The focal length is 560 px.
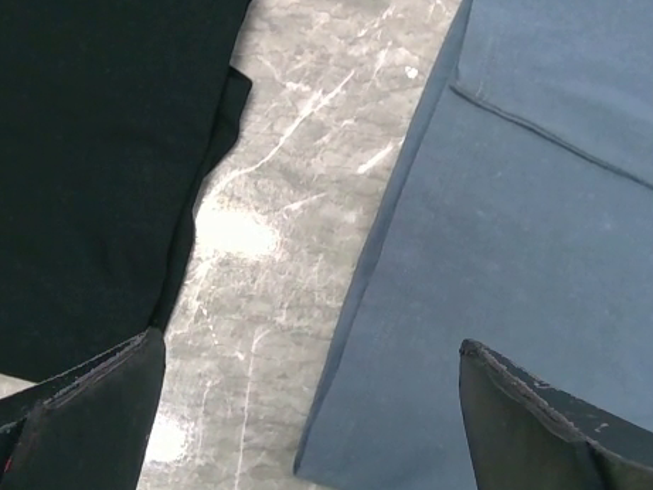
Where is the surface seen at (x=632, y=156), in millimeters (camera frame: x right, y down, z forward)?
(185, -53, 335)

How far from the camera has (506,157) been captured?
0.327 metres

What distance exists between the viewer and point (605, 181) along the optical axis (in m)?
0.334

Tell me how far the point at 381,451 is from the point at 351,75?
213 millimetres

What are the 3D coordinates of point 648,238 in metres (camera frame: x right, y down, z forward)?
(0.196, -0.004, 0.334)

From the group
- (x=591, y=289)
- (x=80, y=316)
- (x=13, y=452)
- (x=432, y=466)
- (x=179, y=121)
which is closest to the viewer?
(x=13, y=452)

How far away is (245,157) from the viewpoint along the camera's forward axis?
1.014 feet

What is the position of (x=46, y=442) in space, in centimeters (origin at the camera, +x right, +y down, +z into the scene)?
(-4.6, 3.2, 8.8)

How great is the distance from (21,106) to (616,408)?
0.363 metres

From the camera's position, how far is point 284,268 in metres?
0.306

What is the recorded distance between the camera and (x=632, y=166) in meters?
0.334

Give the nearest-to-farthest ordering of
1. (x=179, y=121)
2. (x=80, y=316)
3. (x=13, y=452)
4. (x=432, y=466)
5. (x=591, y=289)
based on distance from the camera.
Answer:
1. (x=13, y=452)
2. (x=80, y=316)
3. (x=179, y=121)
4. (x=432, y=466)
5. (x=591, y=289)

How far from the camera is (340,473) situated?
29.9 centimetres

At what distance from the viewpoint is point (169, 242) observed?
277 millimetres

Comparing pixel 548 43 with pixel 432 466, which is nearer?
pixel 432 466

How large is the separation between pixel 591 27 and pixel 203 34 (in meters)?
0.228

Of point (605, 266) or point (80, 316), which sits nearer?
point (80, 316)

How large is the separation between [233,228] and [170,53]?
93mm

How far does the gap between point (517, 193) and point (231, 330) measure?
182 millimetres

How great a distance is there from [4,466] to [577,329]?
1.031 ft

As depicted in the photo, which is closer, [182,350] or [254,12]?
[182,350]

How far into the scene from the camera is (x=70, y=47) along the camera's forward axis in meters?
0.276

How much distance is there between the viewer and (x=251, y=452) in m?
0.295
